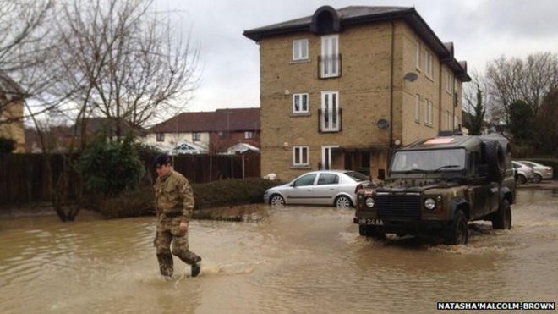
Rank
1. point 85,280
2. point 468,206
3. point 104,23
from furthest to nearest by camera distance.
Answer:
point 104,23
point 468,206
point 85,280

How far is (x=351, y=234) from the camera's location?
11.4 meters

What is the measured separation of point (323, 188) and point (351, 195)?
3.54 feet

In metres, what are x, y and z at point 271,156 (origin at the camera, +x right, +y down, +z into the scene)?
(-0.39, -0.05, 28.25)

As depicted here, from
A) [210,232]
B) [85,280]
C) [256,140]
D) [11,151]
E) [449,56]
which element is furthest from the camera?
[256,140]

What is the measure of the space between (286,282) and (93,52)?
11256 mm

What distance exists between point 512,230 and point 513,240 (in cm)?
170

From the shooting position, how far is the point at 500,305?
229 inches

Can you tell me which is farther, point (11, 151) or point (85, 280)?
point (11, 151)

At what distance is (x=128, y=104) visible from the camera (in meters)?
19.3

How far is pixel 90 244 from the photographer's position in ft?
35.8

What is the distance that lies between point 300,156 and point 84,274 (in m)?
20.0

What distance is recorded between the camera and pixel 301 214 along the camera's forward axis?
1561 cm

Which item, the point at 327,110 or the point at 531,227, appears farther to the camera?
the point at 327,110

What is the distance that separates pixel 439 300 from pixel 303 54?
887 inches

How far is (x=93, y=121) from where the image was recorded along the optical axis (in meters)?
17.9

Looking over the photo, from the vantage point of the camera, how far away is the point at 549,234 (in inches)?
428

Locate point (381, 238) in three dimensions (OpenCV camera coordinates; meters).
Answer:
(2.13, 1.68, 10.66)

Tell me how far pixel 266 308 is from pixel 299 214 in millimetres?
9667

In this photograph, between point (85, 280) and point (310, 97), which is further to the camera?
point (310, 97)

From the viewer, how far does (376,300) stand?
6.18 m

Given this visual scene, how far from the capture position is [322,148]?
26922 mm

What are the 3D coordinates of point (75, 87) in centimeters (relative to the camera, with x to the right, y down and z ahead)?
(-545, -186, 1381)
